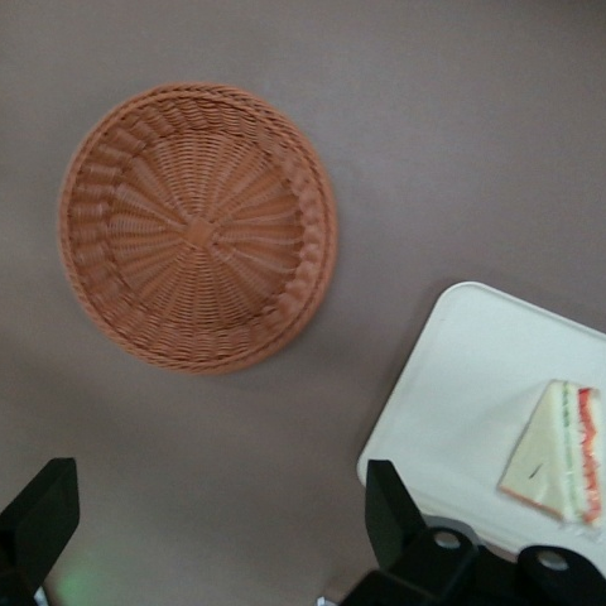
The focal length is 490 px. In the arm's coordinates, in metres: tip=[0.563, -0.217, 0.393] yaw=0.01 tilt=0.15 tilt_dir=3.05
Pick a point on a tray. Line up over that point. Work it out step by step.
Tray: pixel (462, 378)
Spot straight below the gripper: (297, 311)
Offset right in the image ≈ 0.177 m
Offset up in the image ≈ -0.081 m
Image right, in the arm's axes = (cos(yaw), sin(yaw)) = (cos(0.01), sin(0.01)) = (1.000, 0.010)
Image up, in the arm's axes = (-sin(yaw), cos(yaw)) = (-0.010, 1.000)
Move = offset right × image right + offset up × image up = 0.177 × (1.000, 0.010) + (-0.081) × (-0.010, 1.000) = (0.178, -0.079) m
Goal = tip + move = (0.563, -0.217) + (0.178, -0.079) = (0.741, -0.296) m
Distance to move = √(0.178² + (-0.079)²) = 0.195 m
Lined up before the move (within 0.02 m)? 0.195 ≥ 0.02, so no
